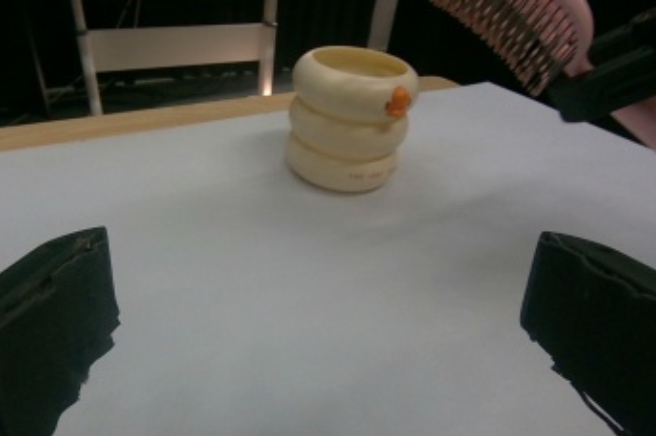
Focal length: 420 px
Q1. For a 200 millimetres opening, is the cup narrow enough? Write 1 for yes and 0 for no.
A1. 1

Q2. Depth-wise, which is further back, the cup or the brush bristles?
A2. The cup.

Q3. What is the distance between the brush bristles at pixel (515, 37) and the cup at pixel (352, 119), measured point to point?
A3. 129 millimetres.

